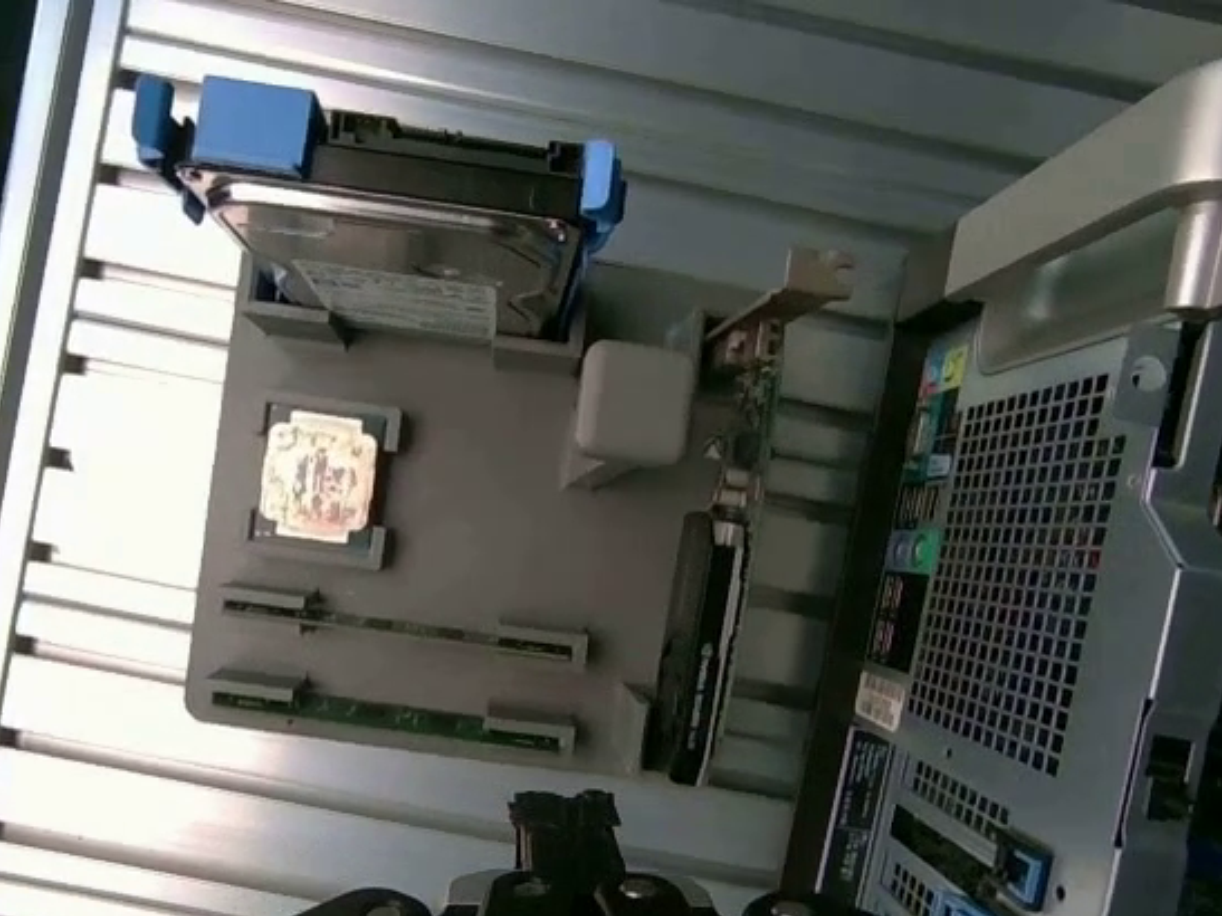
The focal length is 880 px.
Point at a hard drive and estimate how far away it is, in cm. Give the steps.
Position in the image: (385, 224)
Edge pixels: (170, 181), (591, 254)
Apparent span = √((591 - 170)² + (254 - 181)²) = 427 px
Actual span ≈ 10.9 cm
Depth = focal length × actual span / apparent span = 880 × 10.9 / 427 = 22.5 cm
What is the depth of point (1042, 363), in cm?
27.0
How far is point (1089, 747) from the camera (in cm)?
21.8
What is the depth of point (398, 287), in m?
0.276
